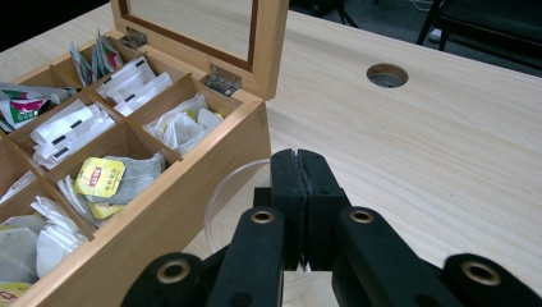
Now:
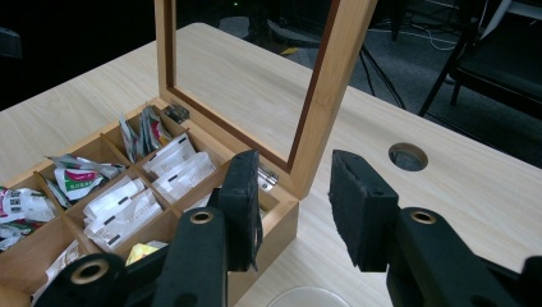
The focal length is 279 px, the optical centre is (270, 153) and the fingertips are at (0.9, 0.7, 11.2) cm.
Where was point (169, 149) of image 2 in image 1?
[125, 71]
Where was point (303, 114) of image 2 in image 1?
out of view
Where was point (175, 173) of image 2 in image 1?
[132, 93]
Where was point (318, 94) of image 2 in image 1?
out of view
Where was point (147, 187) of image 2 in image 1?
[102, 109]
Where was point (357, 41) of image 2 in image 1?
out of view
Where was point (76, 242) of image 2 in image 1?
[29, 171]
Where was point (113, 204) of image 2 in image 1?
[65, 128]
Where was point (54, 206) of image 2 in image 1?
out of view
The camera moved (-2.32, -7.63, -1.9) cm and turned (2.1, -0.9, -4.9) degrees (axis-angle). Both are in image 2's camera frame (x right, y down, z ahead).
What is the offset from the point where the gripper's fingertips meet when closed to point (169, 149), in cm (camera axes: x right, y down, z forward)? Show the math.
Match in image 1: (125, 71)
Lens distortion: small
Without the rotation = (125, 71) rotated by (-2.1, 0.9, 4.9) degrees = (139, 71)
Parallax in y = 71 − 149 = -78 px
Pixels from centre = 71 − 153 = -82 px
Depth = (focal length × move down − pixels from centre × move ahead) / parallax = (279 × (-7.63) − (-82) × (-1.9)) / (-78) = (-2128.77 − 155.8) / (-78) = -2284.57 / (-78) = 29.3 cm
Right of the camera = (x − centre x) × depth / focal length = (169 − 270) × 29.3 / 279 = -10.6 cm
Down from the camera = (y − centre y) × depth / focal length = (149 − 153) × 29.3 / 279 = -0.4 cm
Offset = (right, down, depth) − fingertips = (-10.6, -0.4, 29.3) − (0.9, 0.7, 11.2) = (-11.5, -1.1, 18.1) cm
Between the fingers? no
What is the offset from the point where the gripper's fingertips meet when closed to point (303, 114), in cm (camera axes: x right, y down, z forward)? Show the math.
Match in image 1: out of view, so can't triangulate
Estimated depth ≈ 21.4 cm
Right of the camera = (x − centre x) × depth / focal length = (303 − 270) × 21.4 / 279 = 2.5 cm
Down from the camera = (y − centre y) × depth / focal length = (114 − 153) × 21.4 / 279 = -3.0 cm
Offset = (right, down, depth) − fingertips = (2.5, -3.0, 21.4) − (0.9, 0.7, 11.2) = (1.6, -3.7, 10.2) cm
Between the fingers? no
